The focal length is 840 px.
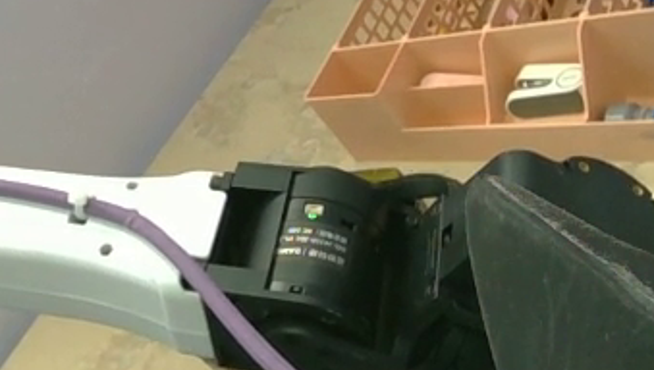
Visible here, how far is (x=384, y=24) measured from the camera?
83.3cm

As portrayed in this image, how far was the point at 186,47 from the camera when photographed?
3.538 ft

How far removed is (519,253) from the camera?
0.421 feet

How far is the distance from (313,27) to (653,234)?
2.488 ft

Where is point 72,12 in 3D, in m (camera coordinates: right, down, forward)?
(-0.303, -0.205, 0.958)

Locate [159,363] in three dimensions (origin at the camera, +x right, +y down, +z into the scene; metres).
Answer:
(-0.156, 0.163, 0.776)

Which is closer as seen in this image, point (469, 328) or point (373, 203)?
point (469, 328)

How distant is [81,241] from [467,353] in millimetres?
154

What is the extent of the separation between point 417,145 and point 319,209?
42.2 cm

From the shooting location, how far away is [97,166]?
1.003 metres

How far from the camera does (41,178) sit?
0.349 metres

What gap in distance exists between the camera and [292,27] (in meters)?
1.043

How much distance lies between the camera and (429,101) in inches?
28.51

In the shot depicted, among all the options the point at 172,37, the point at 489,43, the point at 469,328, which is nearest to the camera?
the point at 469,328

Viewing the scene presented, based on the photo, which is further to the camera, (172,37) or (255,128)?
(172,37)

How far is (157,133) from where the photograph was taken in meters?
1.059

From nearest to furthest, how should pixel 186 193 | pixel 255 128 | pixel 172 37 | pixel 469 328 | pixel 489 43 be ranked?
pixel 469 328 < pixel 186 193 < pixel 489 43 < pixel 255 128 < pixel 172 37

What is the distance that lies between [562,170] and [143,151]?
2.682 ft

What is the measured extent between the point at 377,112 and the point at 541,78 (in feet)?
0.452

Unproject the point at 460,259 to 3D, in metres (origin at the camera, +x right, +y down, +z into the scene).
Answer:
(0.045, 0.025, 0.301)

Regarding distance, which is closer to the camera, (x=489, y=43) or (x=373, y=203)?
(x=373, y=203)

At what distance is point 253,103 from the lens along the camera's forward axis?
979mm

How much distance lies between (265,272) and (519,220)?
7.54 inches
